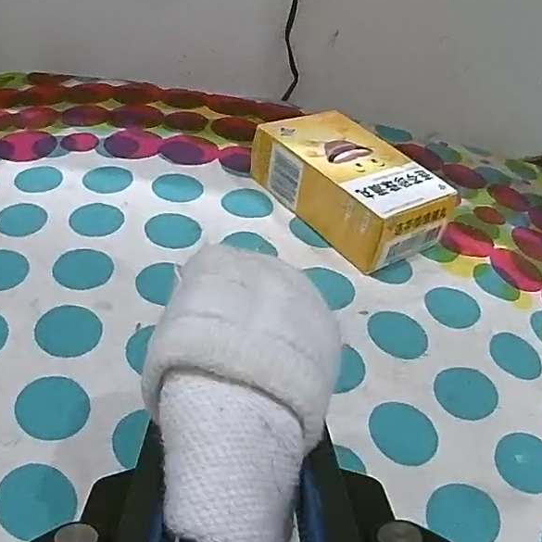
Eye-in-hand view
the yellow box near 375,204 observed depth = 223 millimeters
